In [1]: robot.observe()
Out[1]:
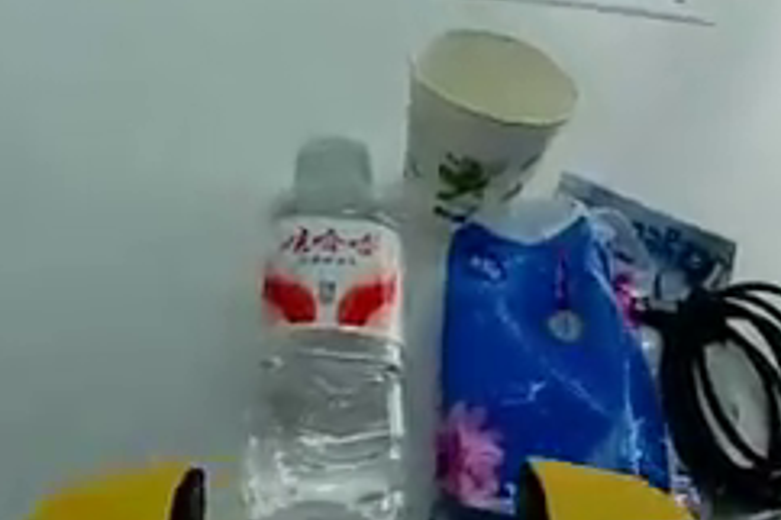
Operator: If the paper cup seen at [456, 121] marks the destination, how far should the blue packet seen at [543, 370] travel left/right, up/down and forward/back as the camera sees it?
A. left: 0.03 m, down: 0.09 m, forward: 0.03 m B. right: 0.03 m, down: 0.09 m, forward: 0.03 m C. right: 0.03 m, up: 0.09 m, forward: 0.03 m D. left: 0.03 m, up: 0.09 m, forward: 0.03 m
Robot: D. left: 0.03 m, up: 0.09 m, forward: 0.03 m
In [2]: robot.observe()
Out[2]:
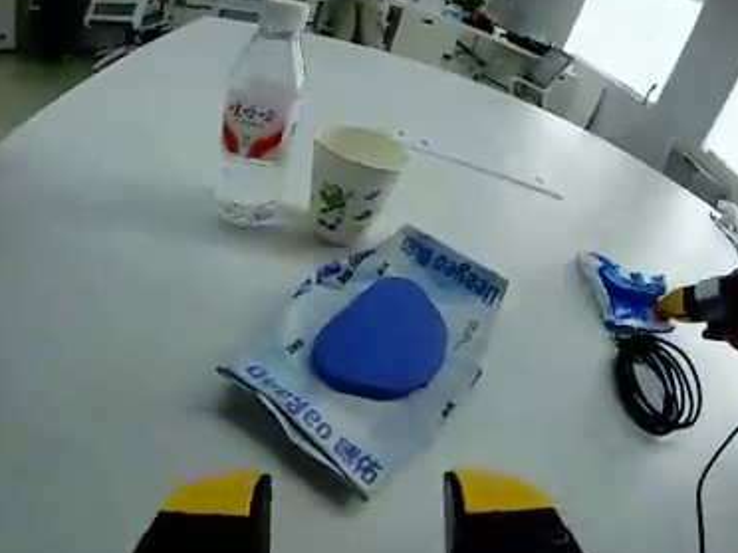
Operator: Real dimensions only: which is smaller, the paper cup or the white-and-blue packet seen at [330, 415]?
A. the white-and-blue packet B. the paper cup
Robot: B. the paper cup
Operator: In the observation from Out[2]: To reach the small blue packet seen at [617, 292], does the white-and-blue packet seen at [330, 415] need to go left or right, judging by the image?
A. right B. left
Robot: A. right
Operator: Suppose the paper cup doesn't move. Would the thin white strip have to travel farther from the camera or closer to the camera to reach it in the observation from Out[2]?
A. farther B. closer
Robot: B. closer
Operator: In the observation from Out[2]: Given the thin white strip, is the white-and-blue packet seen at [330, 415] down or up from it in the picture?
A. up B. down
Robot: B. down
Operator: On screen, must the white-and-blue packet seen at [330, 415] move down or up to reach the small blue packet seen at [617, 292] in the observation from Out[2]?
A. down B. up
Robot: B. up
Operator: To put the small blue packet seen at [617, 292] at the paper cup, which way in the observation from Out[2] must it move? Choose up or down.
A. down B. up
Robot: B. up
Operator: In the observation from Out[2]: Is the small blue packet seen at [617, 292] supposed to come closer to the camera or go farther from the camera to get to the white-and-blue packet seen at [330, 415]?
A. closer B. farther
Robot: A. closer
